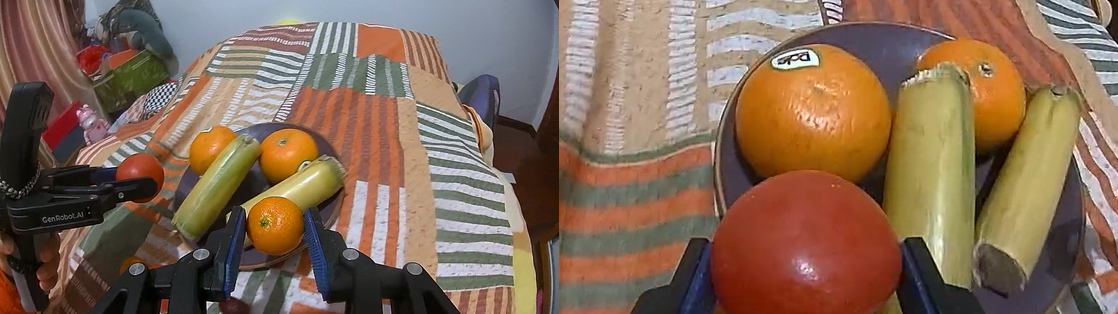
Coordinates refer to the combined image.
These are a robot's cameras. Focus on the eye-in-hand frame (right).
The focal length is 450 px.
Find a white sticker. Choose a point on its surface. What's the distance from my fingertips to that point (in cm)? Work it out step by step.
Where the fingertips would meet: at (809, 252), depth ≈ 13.1 cm
White sticker: at (795, 59), depth ≈ 18.3 cm
Forward = object depth - fingertip depth = 18.3 - 13.1 = 5.2 cm
Right of the fingertips ≈ -0.6 cm
Down from the fingertips ≈ -6.6 cm
Straight-line distance = √(forward² + right² + down²) = √(5.2² + (-0.6)² + (-6.6)²) = 8.4 cm
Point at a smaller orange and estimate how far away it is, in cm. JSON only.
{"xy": [987, 91], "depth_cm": 20.7}
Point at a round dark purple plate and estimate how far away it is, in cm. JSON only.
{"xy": [1064, 241], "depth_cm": 19.9}
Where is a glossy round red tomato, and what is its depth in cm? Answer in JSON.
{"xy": [804, 263], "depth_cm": 9.6}
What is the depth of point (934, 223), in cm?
15.8
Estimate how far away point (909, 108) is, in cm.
18.0
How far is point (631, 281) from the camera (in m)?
0.172
